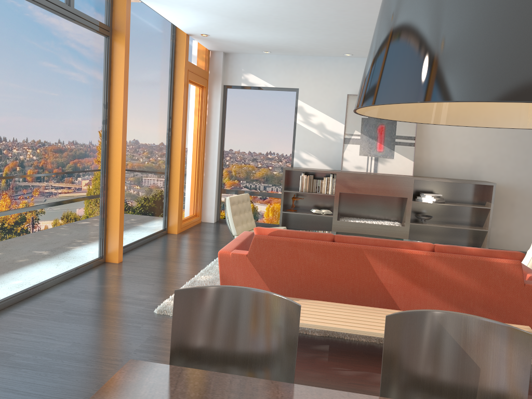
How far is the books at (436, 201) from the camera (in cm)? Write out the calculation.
Opposite edges: (415, 199), (445, 201)
Physical size ≈ 49.4 cm
Size in the image = √((445 − 415)² + (201 − 199)²) = 30 px
Focal length ≈ 460 px
Depth = focal length × physical size / size in the image = 460 × 49.4 / 30 = 757.5 cm
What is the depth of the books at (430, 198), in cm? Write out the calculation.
Opposite edges: (415, 198), (443, 198)
Physical size ≈ 46.2 cm
Size in the image = 443 − 415 = 28 px
Depth = focal length × physical size / size in the image = 460 × 46.2 / 28 = 759.0 cm
